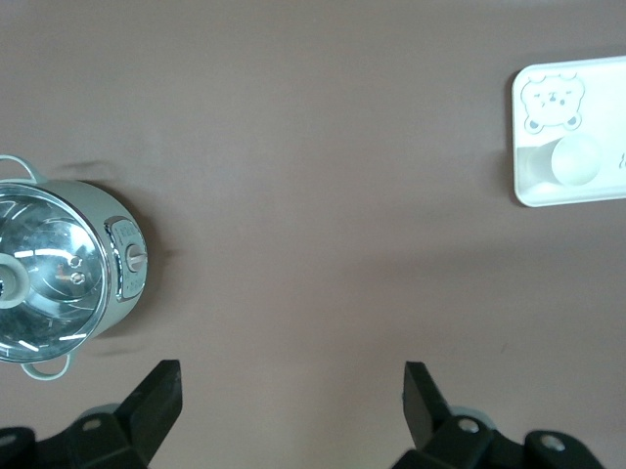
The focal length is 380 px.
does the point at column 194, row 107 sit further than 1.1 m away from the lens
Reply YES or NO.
NO
